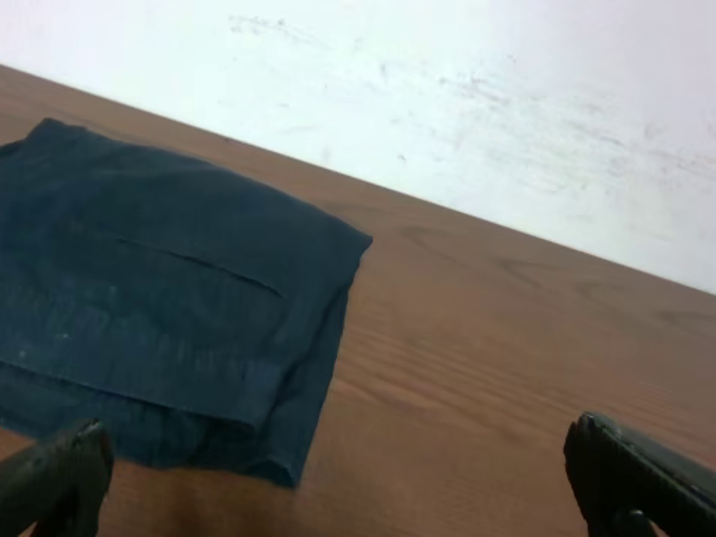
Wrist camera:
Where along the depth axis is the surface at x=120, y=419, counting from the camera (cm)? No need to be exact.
23cm

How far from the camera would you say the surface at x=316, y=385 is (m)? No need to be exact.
0.30m

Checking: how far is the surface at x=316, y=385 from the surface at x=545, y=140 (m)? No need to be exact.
0.41m

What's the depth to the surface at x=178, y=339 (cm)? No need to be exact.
26cm

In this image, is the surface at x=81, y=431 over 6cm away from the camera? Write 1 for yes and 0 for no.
1

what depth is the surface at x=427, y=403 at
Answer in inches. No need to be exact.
13in

